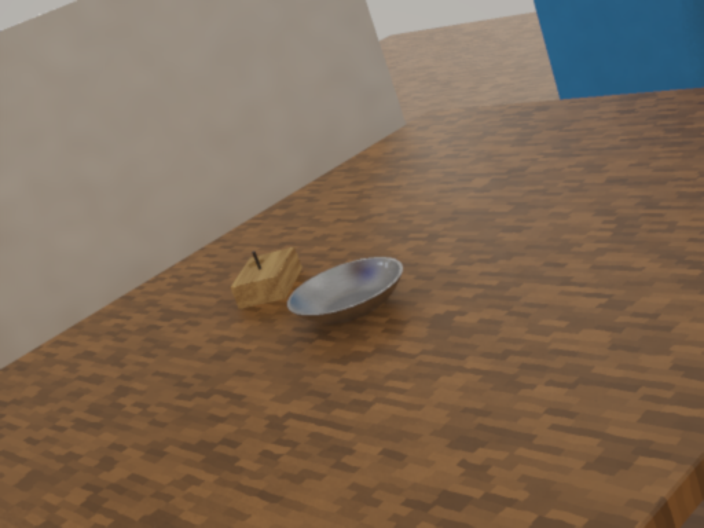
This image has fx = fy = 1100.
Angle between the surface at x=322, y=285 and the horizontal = 50 degrees
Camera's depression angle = 20 degrees
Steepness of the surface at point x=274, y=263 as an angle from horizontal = 1 degree
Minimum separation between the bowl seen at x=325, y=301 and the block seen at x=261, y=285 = 5.8 cm
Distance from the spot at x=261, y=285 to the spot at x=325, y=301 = 10.1 cm
